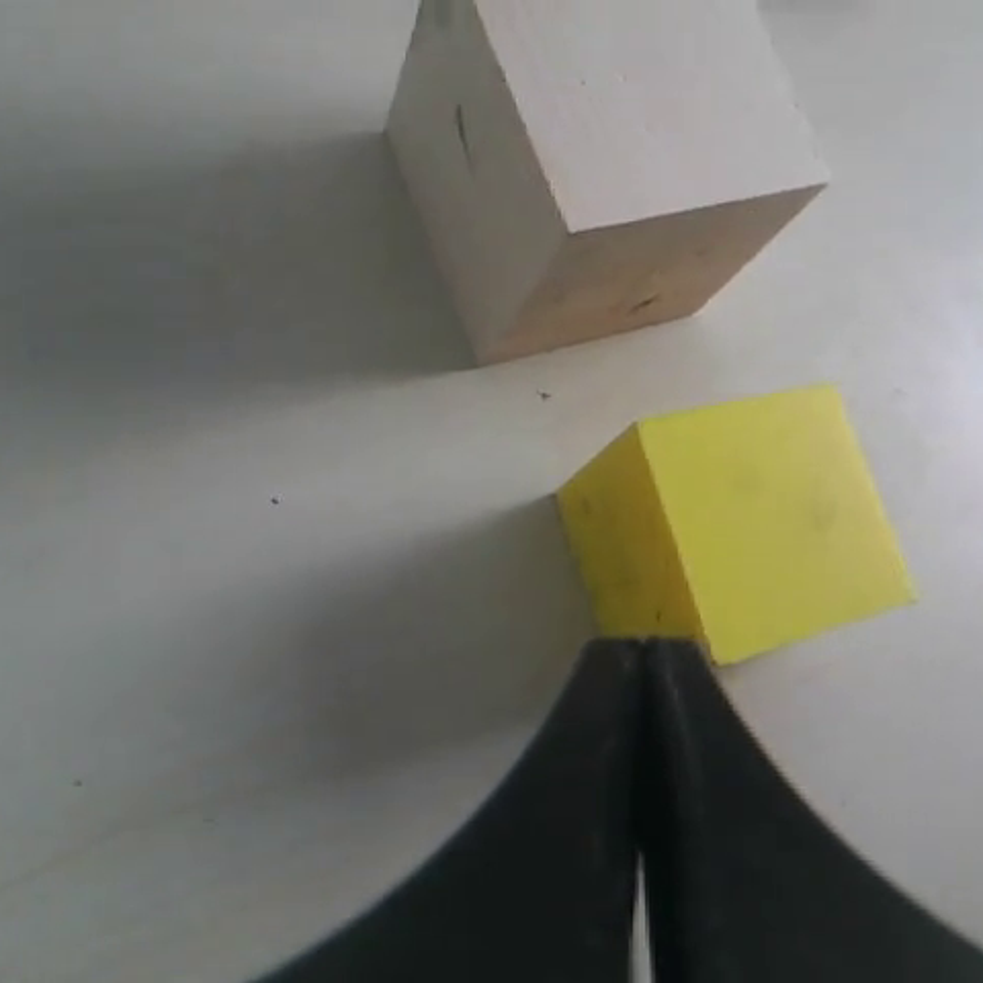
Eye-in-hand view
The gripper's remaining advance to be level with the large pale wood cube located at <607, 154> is 14.2 cm.
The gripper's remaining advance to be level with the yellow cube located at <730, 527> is 11.3 cm.
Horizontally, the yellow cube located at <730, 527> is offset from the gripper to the right.
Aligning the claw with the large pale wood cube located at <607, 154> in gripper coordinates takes 1.0 cm left and 5.3 cm up.
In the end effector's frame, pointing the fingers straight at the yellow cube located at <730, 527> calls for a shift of 1.9 cm right and 2.9 cm down.
